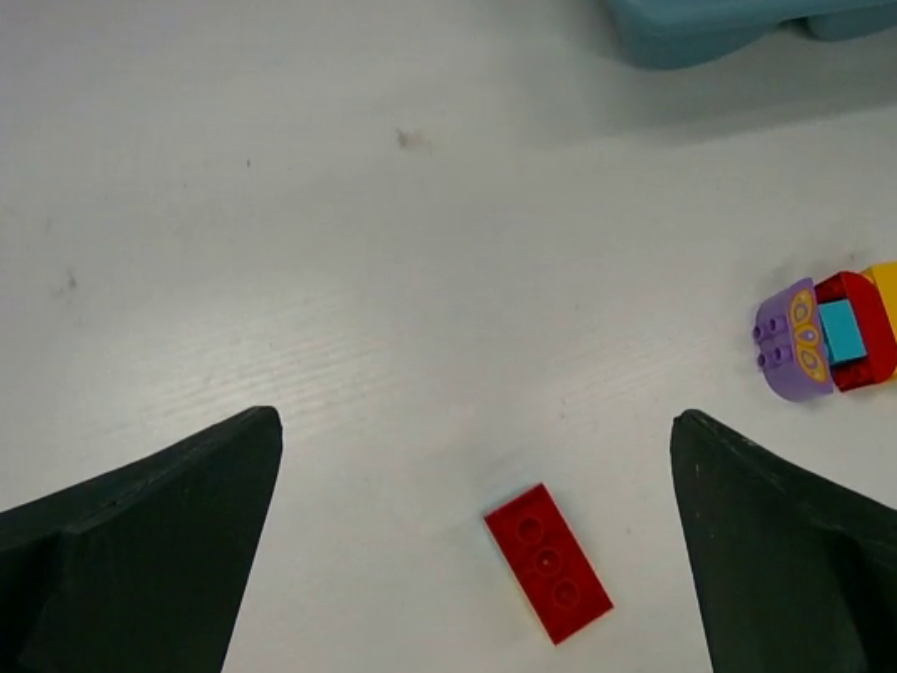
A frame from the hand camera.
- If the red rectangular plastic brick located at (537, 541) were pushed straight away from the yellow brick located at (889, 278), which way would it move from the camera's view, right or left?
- Left
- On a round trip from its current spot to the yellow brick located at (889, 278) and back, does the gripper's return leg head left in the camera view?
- Yes
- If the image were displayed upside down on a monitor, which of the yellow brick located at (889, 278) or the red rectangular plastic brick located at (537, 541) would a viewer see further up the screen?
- The red rectangular plastic brick
